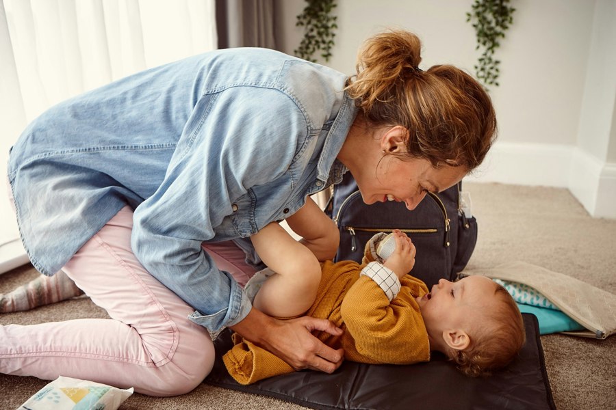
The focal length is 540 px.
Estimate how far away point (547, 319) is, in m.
1.373
